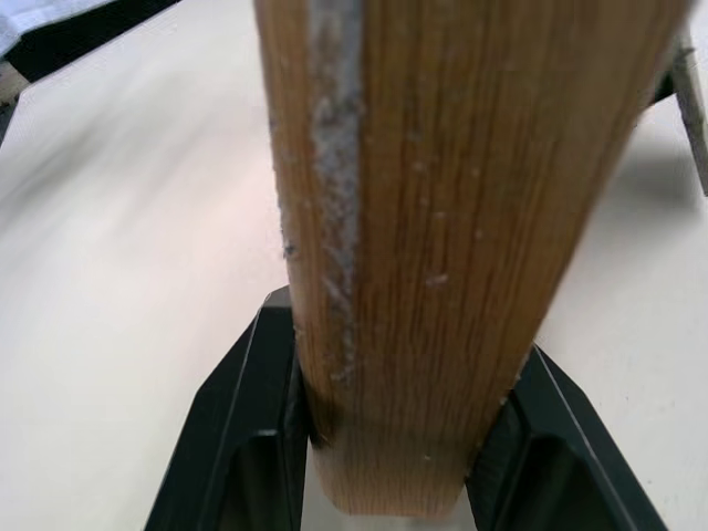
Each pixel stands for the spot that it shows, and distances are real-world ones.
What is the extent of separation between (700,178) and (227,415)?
0.147 metres

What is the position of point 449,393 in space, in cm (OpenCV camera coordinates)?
(1.3, 1.7, 5.8)

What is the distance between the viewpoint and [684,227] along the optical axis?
0.125 metres

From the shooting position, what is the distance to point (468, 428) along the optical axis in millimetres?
62

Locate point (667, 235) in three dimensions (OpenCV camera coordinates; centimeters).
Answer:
(9.3, -0.9, 12.5)

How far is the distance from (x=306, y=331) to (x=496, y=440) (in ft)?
0.103

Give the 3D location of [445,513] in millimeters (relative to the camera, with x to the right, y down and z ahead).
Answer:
(19, 48, 83)

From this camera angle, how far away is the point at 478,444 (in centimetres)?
6.4

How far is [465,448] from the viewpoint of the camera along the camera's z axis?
0.214 feet

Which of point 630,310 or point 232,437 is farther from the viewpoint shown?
point 630,310

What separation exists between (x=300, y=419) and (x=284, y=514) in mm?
14

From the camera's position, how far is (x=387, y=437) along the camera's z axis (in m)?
0.064

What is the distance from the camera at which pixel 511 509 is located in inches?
2.41

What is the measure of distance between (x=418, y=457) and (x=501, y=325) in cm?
2.8

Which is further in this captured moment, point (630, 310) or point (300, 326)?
point (630, 310)

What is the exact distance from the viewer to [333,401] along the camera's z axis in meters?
0.061

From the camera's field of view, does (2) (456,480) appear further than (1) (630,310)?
No

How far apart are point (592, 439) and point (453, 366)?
0.022m

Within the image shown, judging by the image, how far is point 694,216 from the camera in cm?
12.5

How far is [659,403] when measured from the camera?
0.337 ft

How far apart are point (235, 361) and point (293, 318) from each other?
0.043ft
